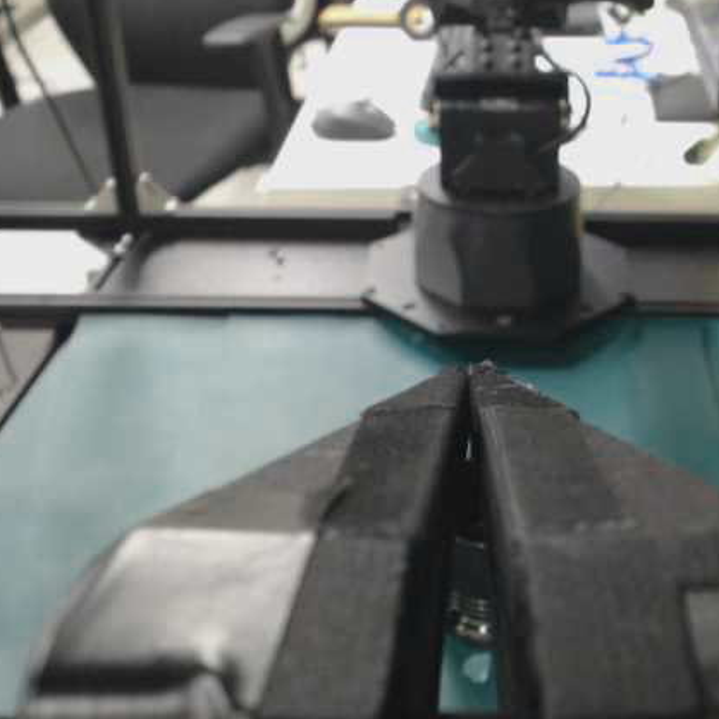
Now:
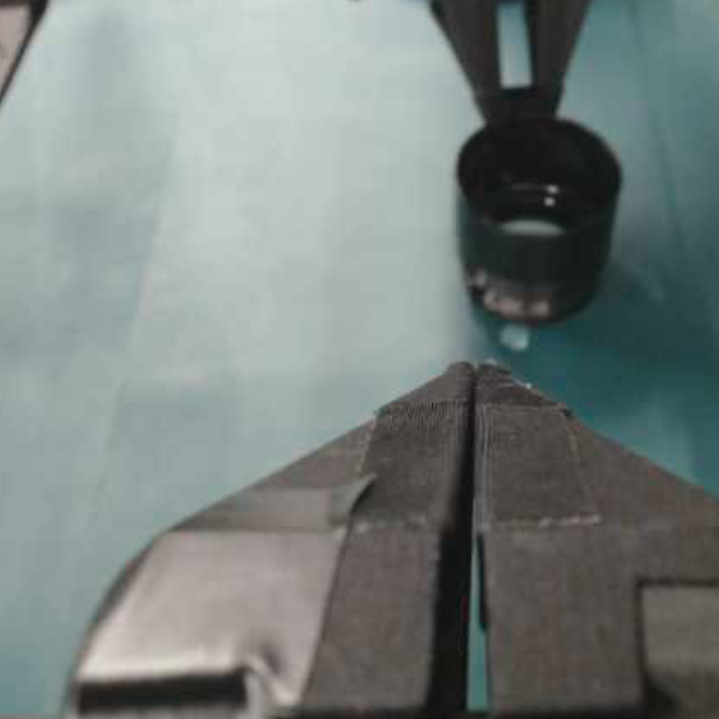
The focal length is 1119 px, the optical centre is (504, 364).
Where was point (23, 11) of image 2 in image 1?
[49, 334]
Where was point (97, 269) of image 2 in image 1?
[82, 565]
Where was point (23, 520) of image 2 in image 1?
out of view
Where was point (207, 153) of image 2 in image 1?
[203, 469]
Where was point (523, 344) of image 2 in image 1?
[489, 668]
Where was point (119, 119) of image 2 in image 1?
[125, 432]
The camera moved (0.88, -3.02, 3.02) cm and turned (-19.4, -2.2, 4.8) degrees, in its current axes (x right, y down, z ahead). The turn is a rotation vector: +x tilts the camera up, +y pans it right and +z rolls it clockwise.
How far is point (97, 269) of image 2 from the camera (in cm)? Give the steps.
Match in image 1: (82, 565)
Lens distortion: small
Without the rotation = (82, 565) rotated by (19.4, 2.2, -4.8) degrees = (136, 215)
Disparity in y = 215 − 269 = -54 px
Pixels from centre = 215 − 364 = -149 px
Depth = (focal length × move down − pixels from centre × move ahead) / disparity = (1119 × (-3.02) − (-149) × 3.02) / (-54) = (-3379.38 − (-449.98)) / (-54) = -2929.4 / (-54) = 54.2 cm
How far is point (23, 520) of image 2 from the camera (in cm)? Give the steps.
Match in image 1: out of view, so can't triangulate
Depth ≈ 45.5 cm
